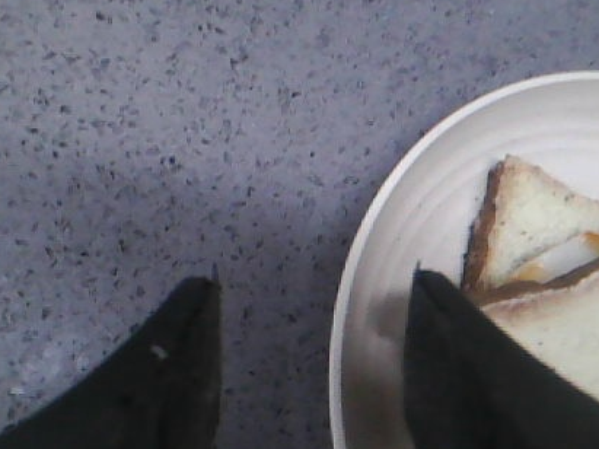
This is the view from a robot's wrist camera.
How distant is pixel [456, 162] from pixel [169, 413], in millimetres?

roughly 157 mm

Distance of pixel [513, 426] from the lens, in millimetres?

roughly 76 mm

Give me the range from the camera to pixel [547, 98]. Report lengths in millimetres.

roughly 224 mm

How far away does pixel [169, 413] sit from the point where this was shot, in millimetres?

roughly 88 mm

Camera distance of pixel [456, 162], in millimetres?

roughly 224 mm

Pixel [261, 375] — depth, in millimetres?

roughly 209 mm

